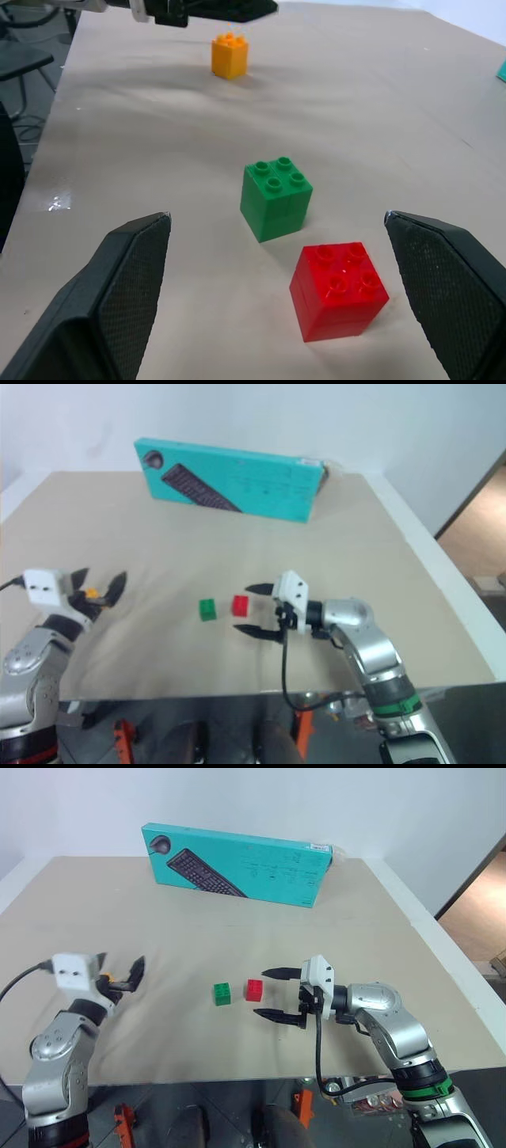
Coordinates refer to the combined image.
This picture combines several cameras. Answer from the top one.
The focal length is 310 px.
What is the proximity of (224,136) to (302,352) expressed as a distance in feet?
0.585

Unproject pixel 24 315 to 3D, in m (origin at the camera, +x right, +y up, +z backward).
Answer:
(-0.106, -0.060, -0.148)

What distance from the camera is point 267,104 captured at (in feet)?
1.047

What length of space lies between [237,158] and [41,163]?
0.144 meters

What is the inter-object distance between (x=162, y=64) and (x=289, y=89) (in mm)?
149

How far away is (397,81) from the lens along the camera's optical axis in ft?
1.333

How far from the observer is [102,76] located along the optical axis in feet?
1.072

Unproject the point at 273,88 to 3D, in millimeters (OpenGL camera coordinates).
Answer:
(29, 110, -345)

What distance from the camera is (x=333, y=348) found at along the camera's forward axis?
151mm

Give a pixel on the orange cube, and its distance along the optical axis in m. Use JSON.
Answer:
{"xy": [229, 55], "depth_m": 0.328}

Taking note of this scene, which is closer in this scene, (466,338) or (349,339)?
(466,338)

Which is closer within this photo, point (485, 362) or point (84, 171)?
point (485, 362)

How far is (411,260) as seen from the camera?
87mm

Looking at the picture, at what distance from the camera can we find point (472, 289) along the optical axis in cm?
6.3

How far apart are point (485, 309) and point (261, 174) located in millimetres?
131

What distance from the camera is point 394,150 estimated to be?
285 mm

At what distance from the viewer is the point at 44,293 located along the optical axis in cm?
15.7
